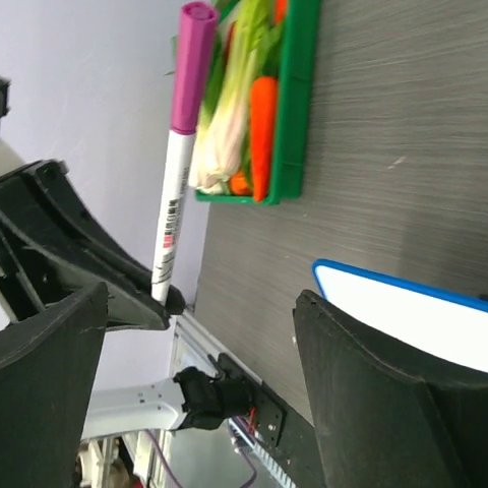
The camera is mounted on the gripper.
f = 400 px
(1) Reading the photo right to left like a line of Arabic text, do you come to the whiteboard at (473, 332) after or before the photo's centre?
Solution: before
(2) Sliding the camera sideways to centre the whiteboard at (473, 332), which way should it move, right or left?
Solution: right
